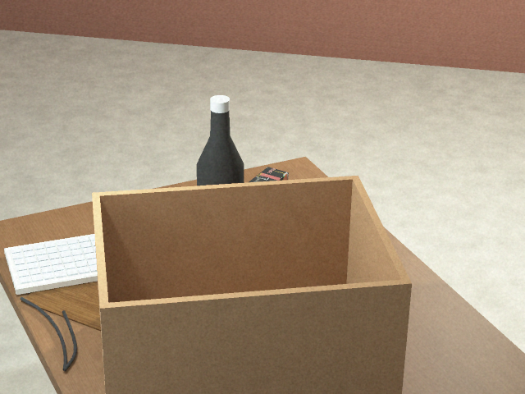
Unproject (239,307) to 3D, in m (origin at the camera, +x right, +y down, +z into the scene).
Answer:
(-0.030, 0.140, 1.469)

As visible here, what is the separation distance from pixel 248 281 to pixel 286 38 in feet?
8.75

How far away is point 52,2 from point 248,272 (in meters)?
2.92

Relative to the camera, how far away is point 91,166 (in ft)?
11.70

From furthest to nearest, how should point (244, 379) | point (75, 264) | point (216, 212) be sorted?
point (75, 264) > point (216, 212) > point (244, 379)

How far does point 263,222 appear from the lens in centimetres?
175.4

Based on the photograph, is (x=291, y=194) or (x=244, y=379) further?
(x=291, y=194)

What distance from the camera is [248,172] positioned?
2232 mm

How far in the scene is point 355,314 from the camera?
1.50 meters

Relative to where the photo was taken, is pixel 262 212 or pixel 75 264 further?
pixel 75 264

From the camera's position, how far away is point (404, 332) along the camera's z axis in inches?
60.27

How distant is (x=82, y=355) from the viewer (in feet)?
5.63

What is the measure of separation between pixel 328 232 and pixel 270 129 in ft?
6.74

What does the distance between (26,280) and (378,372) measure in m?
0.62

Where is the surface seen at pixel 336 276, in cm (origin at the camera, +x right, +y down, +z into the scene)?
(11.7, 12.5, 182.3)

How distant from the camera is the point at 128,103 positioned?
3.98m

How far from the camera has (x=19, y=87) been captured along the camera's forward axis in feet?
13.39

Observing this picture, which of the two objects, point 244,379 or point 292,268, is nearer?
point 244,379

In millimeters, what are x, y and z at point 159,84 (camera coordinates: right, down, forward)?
(-367, -399, 4119)

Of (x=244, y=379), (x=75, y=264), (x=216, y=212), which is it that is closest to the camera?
(x=244, y=379)

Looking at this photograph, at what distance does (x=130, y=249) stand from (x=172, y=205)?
0.319 feet

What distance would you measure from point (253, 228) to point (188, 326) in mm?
318

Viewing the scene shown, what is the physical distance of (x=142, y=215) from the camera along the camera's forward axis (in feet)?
5.62
